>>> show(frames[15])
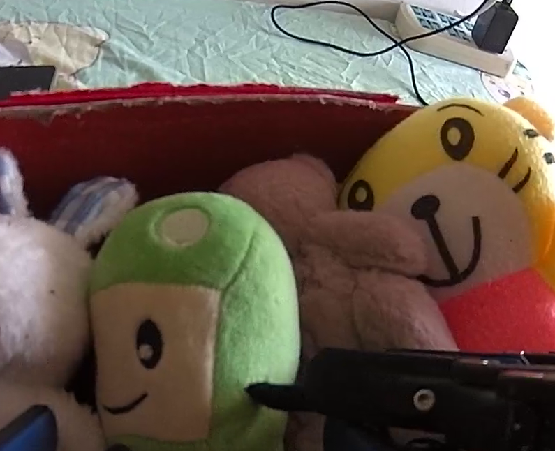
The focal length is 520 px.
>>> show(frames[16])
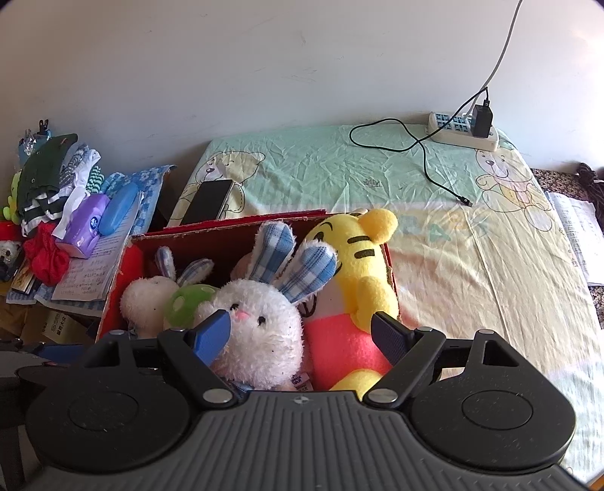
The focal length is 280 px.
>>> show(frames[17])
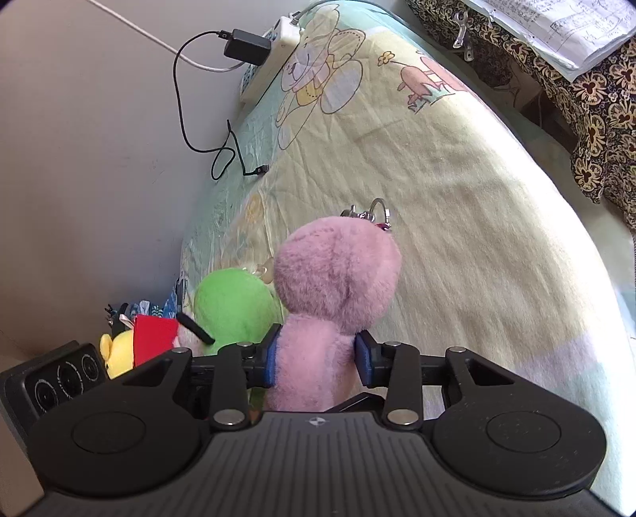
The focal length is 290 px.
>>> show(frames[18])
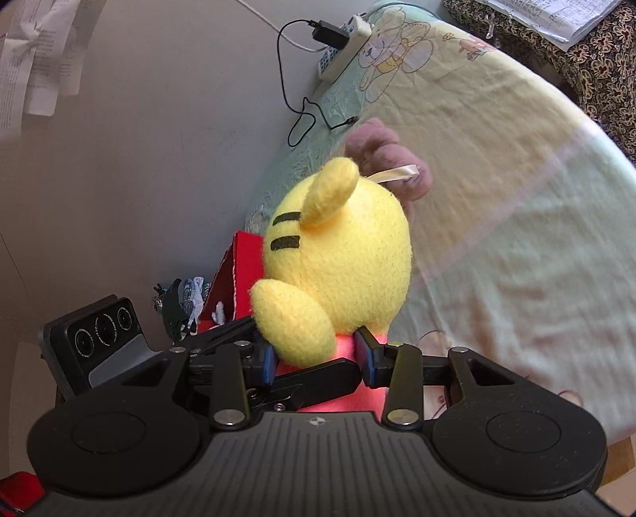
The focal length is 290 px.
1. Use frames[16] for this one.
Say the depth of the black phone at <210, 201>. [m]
That's 0.495 m.
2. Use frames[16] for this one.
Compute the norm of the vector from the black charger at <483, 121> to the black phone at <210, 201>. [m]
0.573 m or so.
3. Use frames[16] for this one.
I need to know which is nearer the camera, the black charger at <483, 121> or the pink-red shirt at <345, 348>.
The pink-red shirt is closer.
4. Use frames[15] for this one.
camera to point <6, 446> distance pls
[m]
Around 0.094 m.
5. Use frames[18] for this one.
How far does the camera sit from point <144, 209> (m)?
Roughly 0.883 m.
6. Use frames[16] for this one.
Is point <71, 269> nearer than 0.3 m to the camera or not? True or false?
False
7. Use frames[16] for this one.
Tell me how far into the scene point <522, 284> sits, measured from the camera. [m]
The camera is 0.321 m from point <522, 284>.
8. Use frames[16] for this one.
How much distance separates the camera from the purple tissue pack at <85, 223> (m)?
The purple tissue pack at <85, 223> sits about 0.477 m away.
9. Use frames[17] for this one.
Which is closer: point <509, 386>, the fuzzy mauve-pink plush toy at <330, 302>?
The nearer one is point <509, 386>.
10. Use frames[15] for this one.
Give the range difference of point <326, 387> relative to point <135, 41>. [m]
-0.365 m, approximately.
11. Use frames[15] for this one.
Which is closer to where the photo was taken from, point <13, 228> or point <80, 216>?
I'd say point <13, 228>.
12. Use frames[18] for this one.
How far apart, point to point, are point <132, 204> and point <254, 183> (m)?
~0.440 m
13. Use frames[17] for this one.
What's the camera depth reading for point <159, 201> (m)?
Maybe 0.707 m.
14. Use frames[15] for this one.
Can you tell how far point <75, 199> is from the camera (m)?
I'd say 0.207 m.
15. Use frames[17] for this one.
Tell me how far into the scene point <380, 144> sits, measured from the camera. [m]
Looks like 0.195 m.
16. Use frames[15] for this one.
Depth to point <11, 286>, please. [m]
It's about 0.136 m away.
